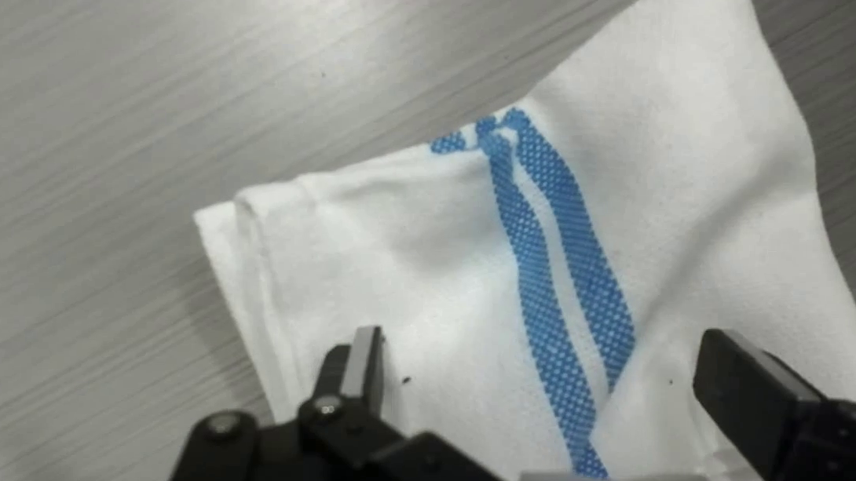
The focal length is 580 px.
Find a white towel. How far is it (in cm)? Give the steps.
Position in the image: (598, 226)
Opposite edges: (267, 396), (817, 200)
Size in the image = sqrt((817 - 267)^2 + (396 - 200)^2) = 584 px
Physical size: about 16.8 cm
Depth = focal length * physical size / size in the image = 580 * 16.8 / 584 = 16.7 cm
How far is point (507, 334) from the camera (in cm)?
16.7
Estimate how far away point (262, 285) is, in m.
0.167
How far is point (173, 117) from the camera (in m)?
0.179
